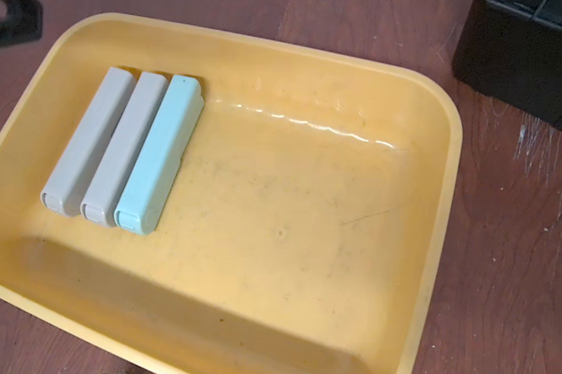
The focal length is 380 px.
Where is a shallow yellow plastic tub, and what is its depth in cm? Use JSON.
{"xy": [267, 301], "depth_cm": 31.3}
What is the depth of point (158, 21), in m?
0.345
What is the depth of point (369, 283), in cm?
30.8
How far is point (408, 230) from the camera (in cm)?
30.9
